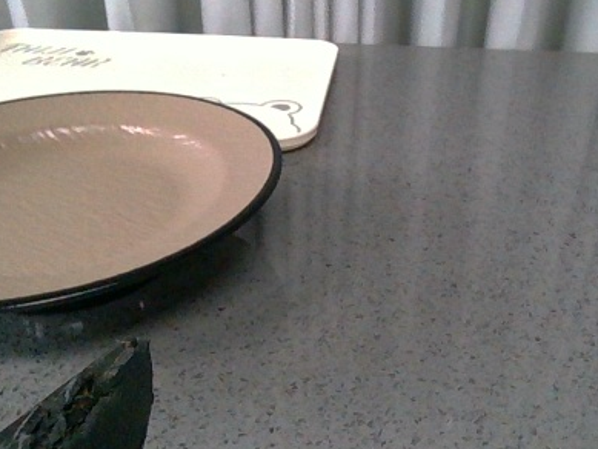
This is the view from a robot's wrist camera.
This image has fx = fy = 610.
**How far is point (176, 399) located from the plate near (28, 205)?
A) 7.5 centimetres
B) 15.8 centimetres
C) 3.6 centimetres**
B

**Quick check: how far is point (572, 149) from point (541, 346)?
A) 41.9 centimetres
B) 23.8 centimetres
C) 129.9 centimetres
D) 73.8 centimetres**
B

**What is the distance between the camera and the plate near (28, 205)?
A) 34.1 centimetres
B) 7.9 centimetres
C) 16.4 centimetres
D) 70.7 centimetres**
A

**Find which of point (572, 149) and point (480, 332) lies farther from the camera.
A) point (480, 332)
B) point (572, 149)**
B

